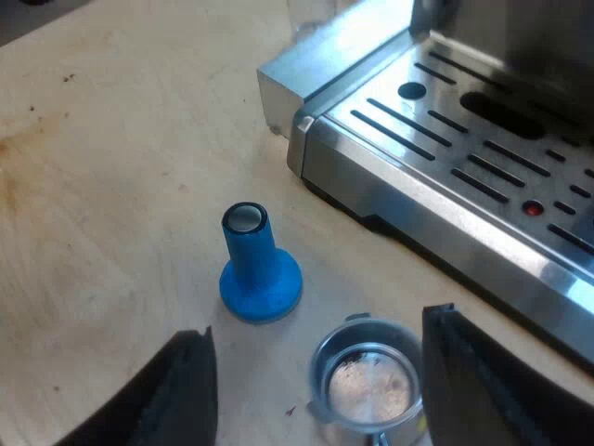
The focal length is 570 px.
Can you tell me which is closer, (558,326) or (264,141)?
(558,326)

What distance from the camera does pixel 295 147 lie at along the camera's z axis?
1.246 ft

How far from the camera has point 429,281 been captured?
0.348 meters

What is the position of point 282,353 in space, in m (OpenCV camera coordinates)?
(-0.013, 0.069, 0.325)

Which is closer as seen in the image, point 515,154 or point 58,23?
point 515,154

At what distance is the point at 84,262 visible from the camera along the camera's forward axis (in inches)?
14.92

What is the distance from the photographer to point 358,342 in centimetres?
29.6

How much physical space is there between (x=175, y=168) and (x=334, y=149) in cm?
13.9

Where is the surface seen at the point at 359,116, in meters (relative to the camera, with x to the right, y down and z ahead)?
(0.034, -0.074, 0.361)

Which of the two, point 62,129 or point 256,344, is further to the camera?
point 62,129

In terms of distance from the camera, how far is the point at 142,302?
0.355 m

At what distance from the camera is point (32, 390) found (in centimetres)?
32.3

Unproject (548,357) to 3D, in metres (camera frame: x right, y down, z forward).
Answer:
(0.133, 0.068, 0.311)

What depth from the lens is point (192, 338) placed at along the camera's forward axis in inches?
4.31

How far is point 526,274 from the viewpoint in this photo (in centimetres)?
28.7

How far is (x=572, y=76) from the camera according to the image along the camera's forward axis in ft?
1.150

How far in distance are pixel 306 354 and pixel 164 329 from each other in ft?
0.289

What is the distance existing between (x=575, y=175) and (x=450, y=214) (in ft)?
0.243

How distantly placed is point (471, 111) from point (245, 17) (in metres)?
0.288

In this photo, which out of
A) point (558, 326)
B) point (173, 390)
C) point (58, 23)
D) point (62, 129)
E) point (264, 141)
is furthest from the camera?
point (58, 23)

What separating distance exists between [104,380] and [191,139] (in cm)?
20.2

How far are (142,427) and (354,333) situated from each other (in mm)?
221

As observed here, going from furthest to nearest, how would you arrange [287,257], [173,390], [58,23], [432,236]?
[58,23] → [287,257] → [432,236] → [173,390]
